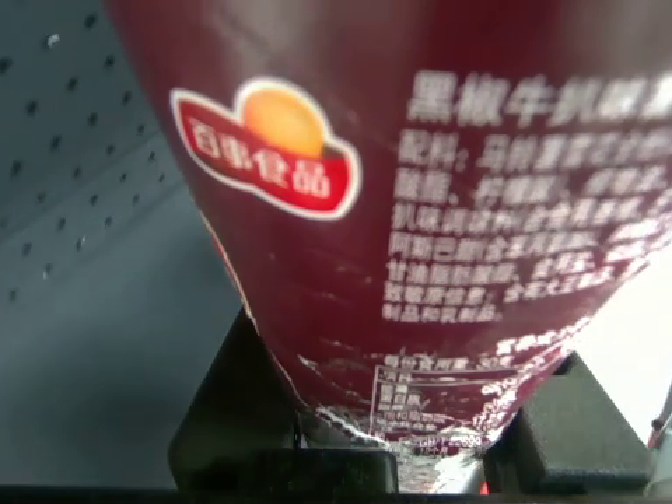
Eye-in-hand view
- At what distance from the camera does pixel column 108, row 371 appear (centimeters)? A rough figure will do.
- 27 centimeters.
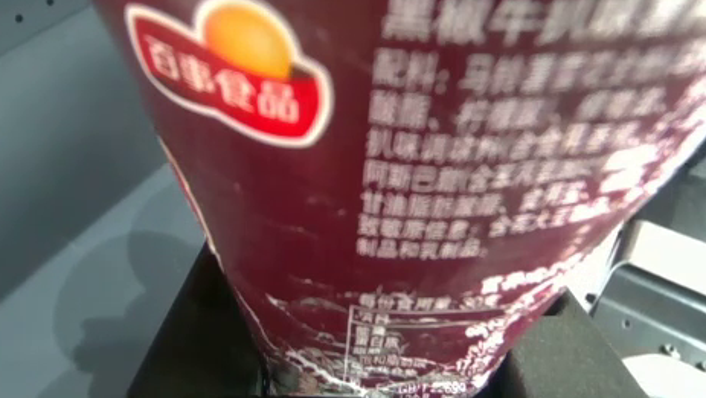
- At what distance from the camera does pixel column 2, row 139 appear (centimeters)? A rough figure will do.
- 27 centimeters.
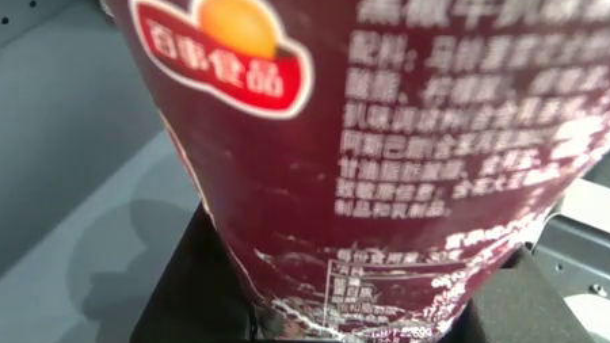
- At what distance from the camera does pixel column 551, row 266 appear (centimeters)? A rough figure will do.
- 42 centimeters.
